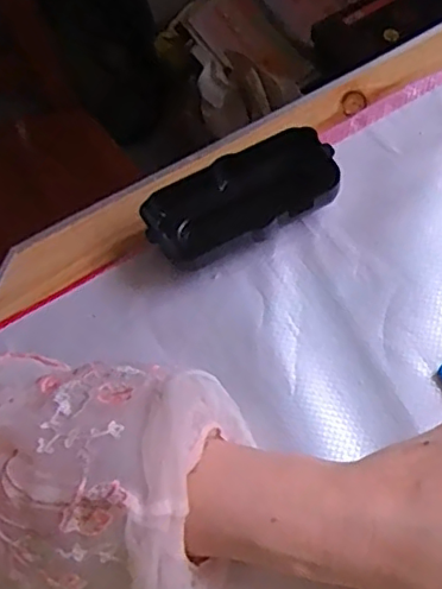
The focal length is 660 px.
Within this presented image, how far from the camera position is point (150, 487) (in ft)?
0.841

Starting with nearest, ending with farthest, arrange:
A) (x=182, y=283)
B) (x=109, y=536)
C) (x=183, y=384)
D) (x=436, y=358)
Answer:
(x=109, y=536) → (x=183, y=384) → (x=436, y=358) → (x=182, y=283)

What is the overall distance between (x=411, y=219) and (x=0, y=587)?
0.270 m

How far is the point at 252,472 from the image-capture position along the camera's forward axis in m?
0.281

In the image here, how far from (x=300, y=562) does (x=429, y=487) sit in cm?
5.9

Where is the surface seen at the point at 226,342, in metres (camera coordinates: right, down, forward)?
(0.004, 0.026, 0.358)

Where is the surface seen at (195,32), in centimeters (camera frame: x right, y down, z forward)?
(-3.8, -43.6, 112.4)

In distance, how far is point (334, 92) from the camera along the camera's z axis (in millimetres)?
423

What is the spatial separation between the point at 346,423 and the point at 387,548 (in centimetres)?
8.7

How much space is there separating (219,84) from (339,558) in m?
0.816

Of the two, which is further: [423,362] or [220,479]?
[423,362]

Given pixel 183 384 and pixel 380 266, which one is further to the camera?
pixel 380 266

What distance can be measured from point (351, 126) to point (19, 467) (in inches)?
10.77

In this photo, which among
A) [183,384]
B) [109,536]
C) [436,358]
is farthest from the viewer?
[436,358]

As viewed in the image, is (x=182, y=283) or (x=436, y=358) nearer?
(x=436, y=358)

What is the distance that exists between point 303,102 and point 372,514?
270 mm

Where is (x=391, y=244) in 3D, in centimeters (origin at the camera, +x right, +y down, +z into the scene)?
(9.8, -2.9, 37.0)

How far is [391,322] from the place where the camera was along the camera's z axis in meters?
0.349

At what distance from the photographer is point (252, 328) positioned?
1.180 feet

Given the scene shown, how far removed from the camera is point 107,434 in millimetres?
268

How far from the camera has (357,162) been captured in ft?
1.297

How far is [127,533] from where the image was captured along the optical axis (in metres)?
0.253

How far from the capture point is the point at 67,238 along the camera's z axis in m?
0.412
